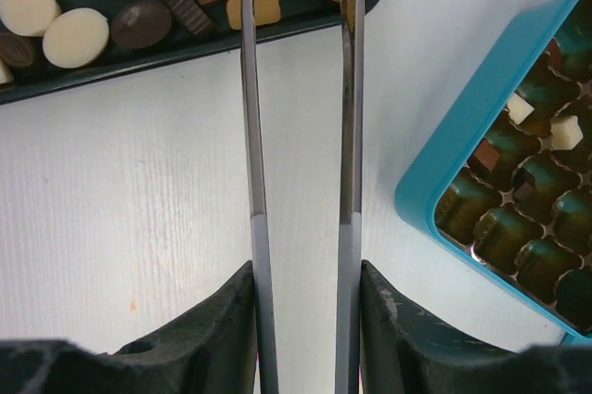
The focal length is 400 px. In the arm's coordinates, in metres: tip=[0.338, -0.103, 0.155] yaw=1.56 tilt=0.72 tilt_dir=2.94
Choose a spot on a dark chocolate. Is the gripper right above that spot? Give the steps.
Dark chocolate: at (19, 52)
Going straight down, the gripper lands at: (276, 208)
Offset right in the picture ≈ -0.147 m
Offset up in the picture ≈ 0.099 m
Picture right, in the arm's axes = (cos(yaw), sin(yaw)) = (cos(1.56), sin(1.56)) = (0.011, 1.000)
Picture up, in the arm's axes = (-sin(yaw), cos(yaw)) = (-1.000, 0.011)
Move = offset right * picture right + offset up * picture up = -0.147 * (0.011, 1.000) + 0.099 * (-1.000, 0.011) = (-0.101, -0.146) m
Goal = tip + move = (0.338, -0.103) + (-0.101, -0.146) = (0.237, -0.249) m
Distance to move = sqrt((-0.101)^2 + (-0.146)^2) = 0.178 m
Lined up (within 0.02 m)? 0.178 >= 0.02, so no
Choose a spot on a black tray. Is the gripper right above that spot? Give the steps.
Black tray: at (311, 12)
Going straight down, the gripper lands at: (276, 208)
Offset right in the picture ≈ 0.024 m
Offset up in the picture ≈ 0.129 m
Picture right, in the arm's axes = (cos(yaw), sin(yaw)) = (cos(1.56), sin(1.56)) = (0.011, 1.000)
Picture up, in the arm's axes = (-sin(yaw), cos(yaw)) = (-1.000, 0.011)
Move = offset right * picture right + offset up * picture up = 0.024 * (0.011, 1.000) + 0.129 * (-1.000, 0.011) = (-0.129, 0.025) m
Goal = tip + move = (0.338, -0.103) + (-0.129, 0.025) = (0.209, -0.078) m
Distance to move = sqrt((-0.129)^2 + 0.025^2) = 0.131 m
Lined up (within 0.02 m)? 0.131 >= 0.02, so no
